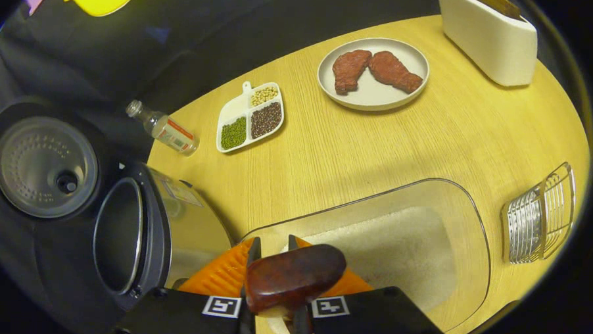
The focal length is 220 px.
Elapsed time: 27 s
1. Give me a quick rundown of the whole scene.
A gripper with orange fingers is holding a dark reddish-brown, elongated item over a clear rectangular container on a light wood-look table. Around it are a plate with two pieces of what looks like meat, a divided dish of grains or beans, a clear bottle and a wire basket. A dark and silver appliance with its lid open is on the left, and part of a white appliance shows at the top right.
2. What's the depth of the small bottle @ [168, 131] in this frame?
Somewhere near 15.2 inches.
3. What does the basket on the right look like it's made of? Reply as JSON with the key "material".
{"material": "metal wire"}
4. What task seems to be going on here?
The gripper seems to be moving a dark, elongated food-like item over the clear container.
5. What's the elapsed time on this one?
The elapsed time is 27 s.
